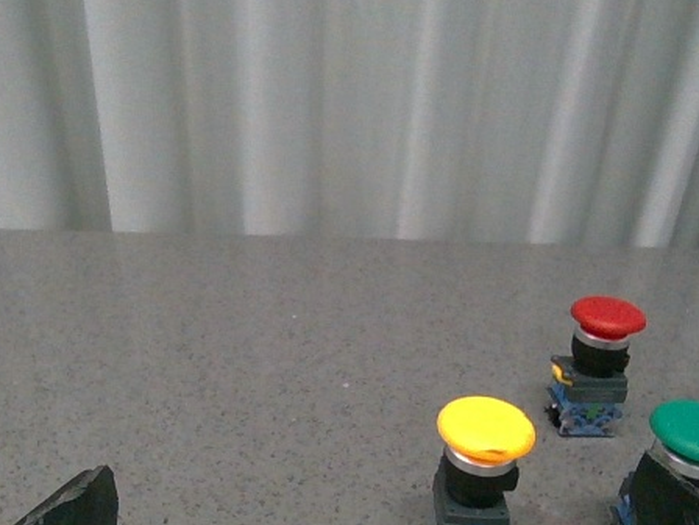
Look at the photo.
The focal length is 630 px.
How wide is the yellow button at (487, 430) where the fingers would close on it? roughly 3.7 centimetres
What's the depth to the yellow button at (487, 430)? The yellow button at (487, 430) sits about 24.6 centimetres away.
